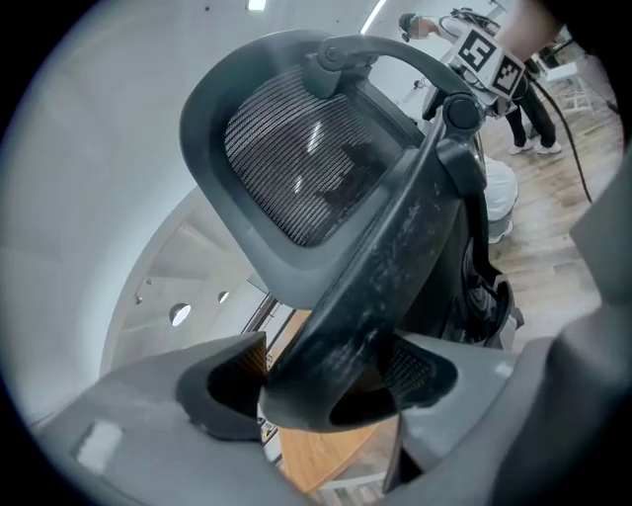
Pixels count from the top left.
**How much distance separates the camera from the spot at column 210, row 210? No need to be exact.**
Looks like 144 in.

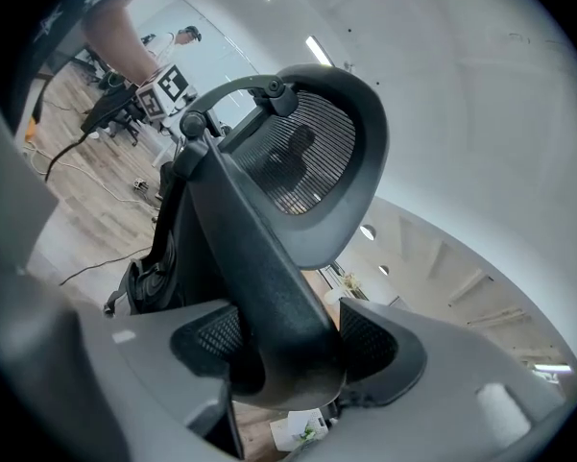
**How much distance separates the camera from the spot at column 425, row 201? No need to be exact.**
Looks like 53 in.

